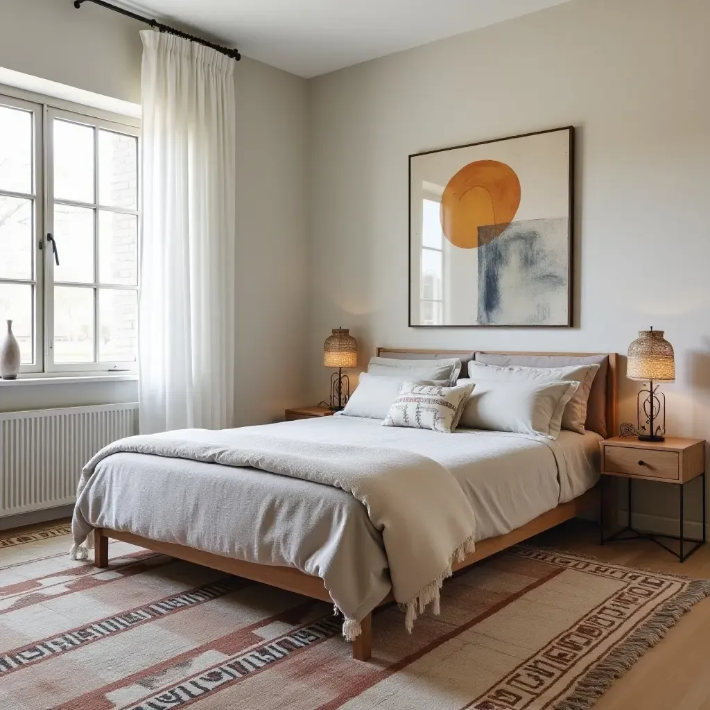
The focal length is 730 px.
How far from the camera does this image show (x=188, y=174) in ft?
14.6

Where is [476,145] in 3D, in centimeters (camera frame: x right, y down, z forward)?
(74, -128, 445)

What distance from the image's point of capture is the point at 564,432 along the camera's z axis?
3.75m

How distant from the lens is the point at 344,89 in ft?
17.0

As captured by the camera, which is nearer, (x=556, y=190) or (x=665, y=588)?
(x=665, y=588)

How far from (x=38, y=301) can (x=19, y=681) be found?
7.87 feet

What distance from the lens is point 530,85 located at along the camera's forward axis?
14.0 ft

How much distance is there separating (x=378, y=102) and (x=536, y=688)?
3.93 meters

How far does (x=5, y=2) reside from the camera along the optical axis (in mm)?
3639

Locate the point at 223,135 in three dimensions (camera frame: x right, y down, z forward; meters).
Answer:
(-0.84, -1.40, 4.65)

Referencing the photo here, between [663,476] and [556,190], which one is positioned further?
[556,190]

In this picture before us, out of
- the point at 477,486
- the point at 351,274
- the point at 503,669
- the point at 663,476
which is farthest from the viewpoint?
the point at 351,274

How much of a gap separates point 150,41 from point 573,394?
309 centimetres

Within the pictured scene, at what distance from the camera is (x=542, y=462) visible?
331cm

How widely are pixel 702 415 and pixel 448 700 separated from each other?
2.30 metres

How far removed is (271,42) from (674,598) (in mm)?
3908

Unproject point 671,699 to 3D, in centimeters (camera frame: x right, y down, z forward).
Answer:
(91, 99, 209)

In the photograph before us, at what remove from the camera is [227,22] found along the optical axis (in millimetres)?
4359

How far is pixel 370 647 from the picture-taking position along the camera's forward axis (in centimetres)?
235

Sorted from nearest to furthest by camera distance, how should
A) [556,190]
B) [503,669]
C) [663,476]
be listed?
[503,669]
[663,476]
[556,190]

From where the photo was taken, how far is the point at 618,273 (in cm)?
395

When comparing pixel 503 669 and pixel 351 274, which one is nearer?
pixel 503 669

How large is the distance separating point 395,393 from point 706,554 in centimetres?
177
